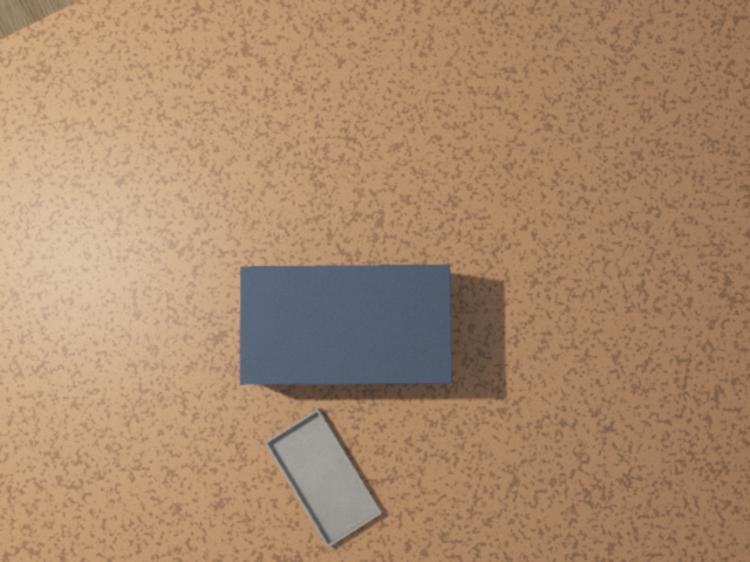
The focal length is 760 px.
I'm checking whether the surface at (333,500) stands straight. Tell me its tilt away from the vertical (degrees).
Approx. 90 deg.
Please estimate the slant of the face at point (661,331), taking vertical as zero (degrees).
Approx. 90 deg.
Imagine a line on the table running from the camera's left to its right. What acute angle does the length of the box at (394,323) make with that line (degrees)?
Approx. 0 deg.
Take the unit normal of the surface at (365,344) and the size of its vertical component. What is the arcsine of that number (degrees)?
Approx. 90 deg.
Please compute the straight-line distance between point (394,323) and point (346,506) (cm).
Approx. 19.5 centimeters.
